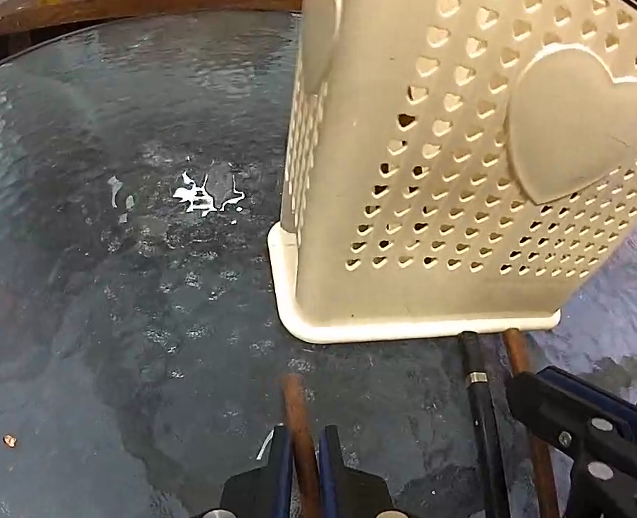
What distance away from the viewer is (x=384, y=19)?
0.074 metres

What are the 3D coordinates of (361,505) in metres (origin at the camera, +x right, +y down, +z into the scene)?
(0.009, 0.050, 0.079)

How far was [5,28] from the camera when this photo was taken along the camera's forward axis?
49.2 cm

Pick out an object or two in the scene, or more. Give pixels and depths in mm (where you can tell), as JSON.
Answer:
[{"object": "cream utensil holder", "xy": [484, 134], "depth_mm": 96}, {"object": "round glass table", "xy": [25, 275]}, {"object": "brown chopstick", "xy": [296, 409], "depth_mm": 128}]

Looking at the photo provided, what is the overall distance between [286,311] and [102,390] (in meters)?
0.071

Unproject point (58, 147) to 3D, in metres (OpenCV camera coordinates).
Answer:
(-0.152, -0.072, 0.218)

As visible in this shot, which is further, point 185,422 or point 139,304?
point 139,304

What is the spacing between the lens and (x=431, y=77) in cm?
8.4

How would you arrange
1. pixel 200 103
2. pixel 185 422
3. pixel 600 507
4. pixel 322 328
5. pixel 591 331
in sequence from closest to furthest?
pixel 600 507, pixel 185 422, pixel 322 328, pixel 591 331, pixel 200 103

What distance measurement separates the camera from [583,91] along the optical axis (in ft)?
0.284

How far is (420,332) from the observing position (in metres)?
0.160

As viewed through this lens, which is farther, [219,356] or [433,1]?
[219,356]

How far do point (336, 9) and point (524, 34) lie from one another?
0.040m

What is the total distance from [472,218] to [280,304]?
0.076 metres

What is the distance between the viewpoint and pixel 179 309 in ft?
0.506

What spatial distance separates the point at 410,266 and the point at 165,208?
0.119 metres

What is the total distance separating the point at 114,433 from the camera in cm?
11.6

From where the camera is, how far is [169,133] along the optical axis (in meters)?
0.240
